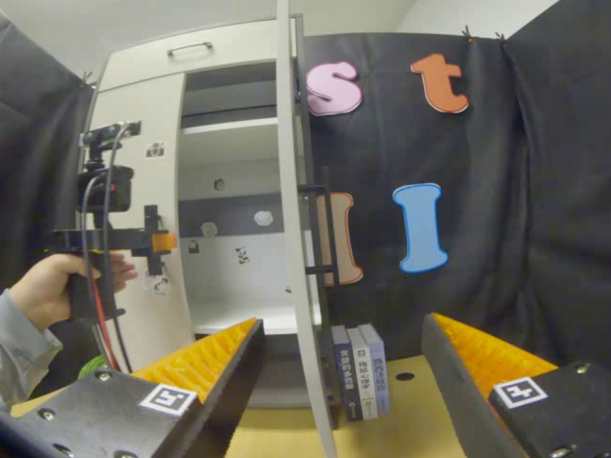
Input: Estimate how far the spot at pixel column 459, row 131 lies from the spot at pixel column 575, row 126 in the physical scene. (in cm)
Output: They're about 41.8cm apart.
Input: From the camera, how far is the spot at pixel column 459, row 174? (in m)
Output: That's 0.888m.
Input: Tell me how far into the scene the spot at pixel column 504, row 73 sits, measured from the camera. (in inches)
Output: It's roughly 33.4in from the lens.
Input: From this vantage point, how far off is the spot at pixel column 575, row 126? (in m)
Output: The camera is 0.595m from the spot at pixel column 575, row 126.
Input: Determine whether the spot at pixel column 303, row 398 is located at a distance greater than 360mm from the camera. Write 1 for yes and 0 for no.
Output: 1
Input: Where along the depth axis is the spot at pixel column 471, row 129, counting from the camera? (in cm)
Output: Roughly 88.8cm.
